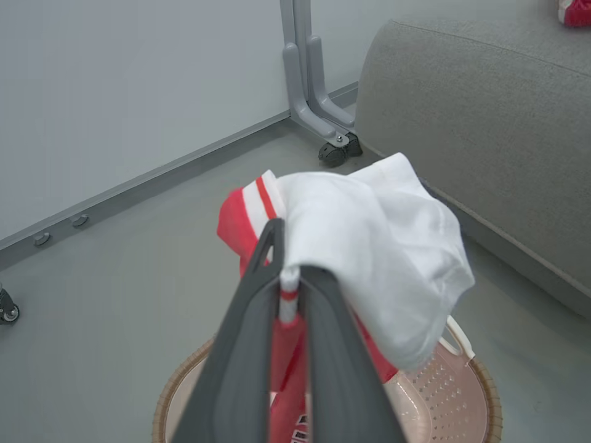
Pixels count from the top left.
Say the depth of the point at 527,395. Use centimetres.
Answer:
39.6
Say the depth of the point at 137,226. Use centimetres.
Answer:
65.3
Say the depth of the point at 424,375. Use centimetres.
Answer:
37.1
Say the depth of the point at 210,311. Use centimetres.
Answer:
50.9
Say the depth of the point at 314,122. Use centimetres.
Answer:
72.8
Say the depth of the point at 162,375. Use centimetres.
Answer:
44.7
